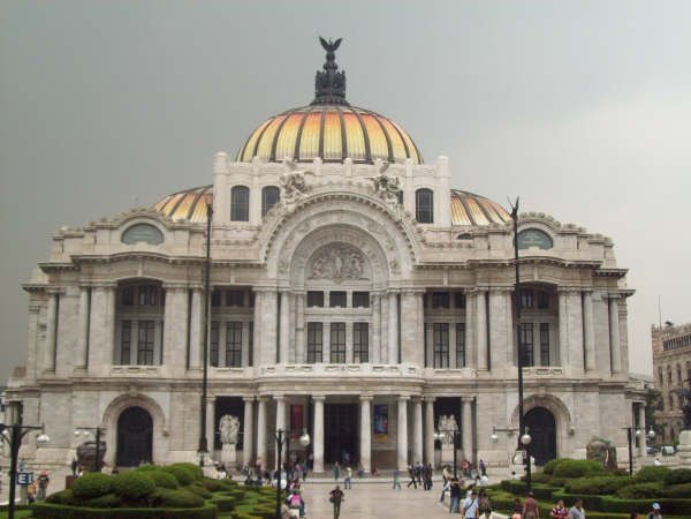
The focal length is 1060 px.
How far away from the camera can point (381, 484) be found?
68000mm

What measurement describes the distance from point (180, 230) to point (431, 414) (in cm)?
2332

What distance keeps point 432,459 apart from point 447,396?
494cm

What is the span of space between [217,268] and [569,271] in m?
26.6

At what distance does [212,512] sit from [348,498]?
16822 millimetres

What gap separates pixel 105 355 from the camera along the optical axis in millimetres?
76938

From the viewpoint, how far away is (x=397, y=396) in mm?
75188

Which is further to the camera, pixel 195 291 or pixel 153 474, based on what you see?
pixel 195 291

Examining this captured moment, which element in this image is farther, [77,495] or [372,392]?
[372,392]

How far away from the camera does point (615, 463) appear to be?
72.9 metres

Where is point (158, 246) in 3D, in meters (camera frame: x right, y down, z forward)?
(-13.91, -0.98, 78.50)

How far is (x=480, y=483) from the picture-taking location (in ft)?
198

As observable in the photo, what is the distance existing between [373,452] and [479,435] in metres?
8.05

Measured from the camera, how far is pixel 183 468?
50875 mm

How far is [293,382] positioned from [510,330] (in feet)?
55.3

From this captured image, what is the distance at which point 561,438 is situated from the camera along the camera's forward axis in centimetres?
7762

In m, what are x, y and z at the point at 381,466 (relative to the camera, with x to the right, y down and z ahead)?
(2.71, 15.44, 78.88)

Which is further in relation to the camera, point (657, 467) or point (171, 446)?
point (171, 446)

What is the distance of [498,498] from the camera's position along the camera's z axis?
161 ft

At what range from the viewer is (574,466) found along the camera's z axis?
53281mm

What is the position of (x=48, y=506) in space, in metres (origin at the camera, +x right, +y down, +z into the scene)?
(-10.99, 9.15, 39.12)
